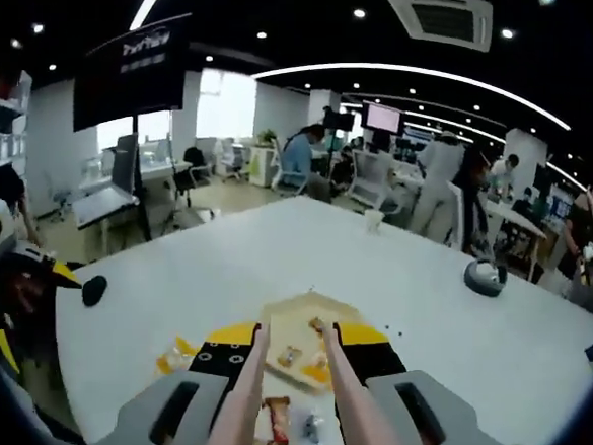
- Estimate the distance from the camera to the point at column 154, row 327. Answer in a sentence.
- The point at column 154, row 327 appears at a camera distance of 0.274 m.
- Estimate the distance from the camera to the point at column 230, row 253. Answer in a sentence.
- The point at column 230, row 253 appears at a camera distance of 0.483 m.
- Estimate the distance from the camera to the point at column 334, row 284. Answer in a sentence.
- The point at column 334, row 284 appears at a camera distance of 0.440 m.
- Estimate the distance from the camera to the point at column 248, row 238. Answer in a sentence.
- The point at column 248, row 238 appears at a camera distance of 0.547 m.
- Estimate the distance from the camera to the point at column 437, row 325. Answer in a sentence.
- The point at column 437, row 325 appears at a camera distance of 0.341 m.
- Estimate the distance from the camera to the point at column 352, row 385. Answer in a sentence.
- The point at column 352, row 385 appears at a camera distance of 0.052 m.
